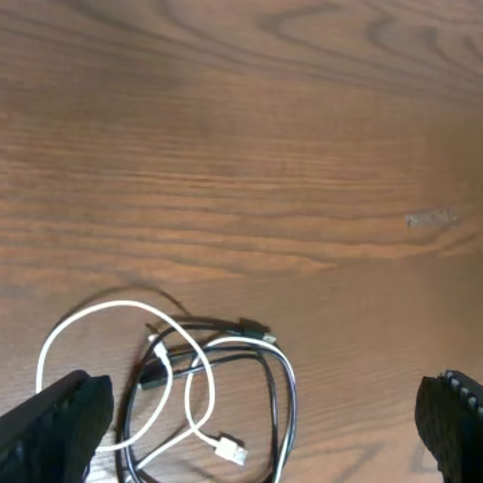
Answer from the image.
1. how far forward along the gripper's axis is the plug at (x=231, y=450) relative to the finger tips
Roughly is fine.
about 0.18m
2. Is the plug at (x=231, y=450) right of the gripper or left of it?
left
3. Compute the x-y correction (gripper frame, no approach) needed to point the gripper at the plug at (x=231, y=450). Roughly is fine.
0.03m left; 0.24m down
